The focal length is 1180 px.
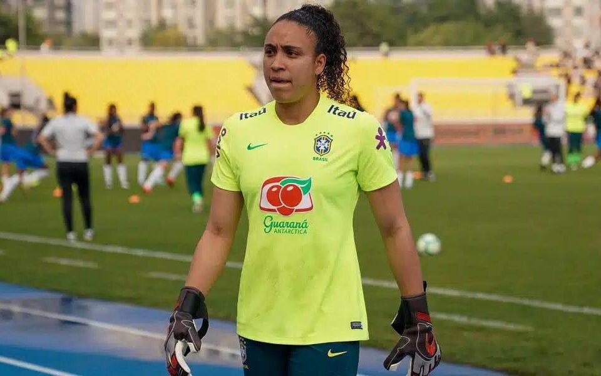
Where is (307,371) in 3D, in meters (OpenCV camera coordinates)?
(0.02, 0.62, 3.98)

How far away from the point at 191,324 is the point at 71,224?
12512 millimetres

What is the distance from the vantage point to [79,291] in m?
12.0

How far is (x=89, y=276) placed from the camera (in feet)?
43.2

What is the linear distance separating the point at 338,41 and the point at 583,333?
19.3ft

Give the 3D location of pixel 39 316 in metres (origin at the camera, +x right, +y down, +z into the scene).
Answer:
(-2.36, 1.16, 10.64)

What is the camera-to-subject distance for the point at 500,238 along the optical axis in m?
16.5

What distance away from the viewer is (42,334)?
9.73 meters

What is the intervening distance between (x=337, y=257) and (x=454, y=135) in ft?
167

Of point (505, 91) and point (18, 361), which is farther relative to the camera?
point (505, 91)

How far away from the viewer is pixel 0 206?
23.0m

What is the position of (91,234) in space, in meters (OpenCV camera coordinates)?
(-2.98, 0.66, 16.81)

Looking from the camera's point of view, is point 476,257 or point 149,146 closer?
point 476,257

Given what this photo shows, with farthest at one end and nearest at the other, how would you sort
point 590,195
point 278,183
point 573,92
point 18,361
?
point 573,92 > point 590,195 > point 18,361 > point 278,183

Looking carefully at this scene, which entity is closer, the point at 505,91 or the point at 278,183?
the point at 278,183

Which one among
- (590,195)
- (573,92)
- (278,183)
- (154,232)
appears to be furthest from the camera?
(573,92)

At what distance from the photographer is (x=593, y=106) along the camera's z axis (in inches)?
1287

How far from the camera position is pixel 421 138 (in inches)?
1096

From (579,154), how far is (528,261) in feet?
64.2

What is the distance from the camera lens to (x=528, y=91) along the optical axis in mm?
57094

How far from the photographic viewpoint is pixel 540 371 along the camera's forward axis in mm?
8102

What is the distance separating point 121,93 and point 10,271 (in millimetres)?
51572

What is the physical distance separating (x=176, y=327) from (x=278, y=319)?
1.15 feet
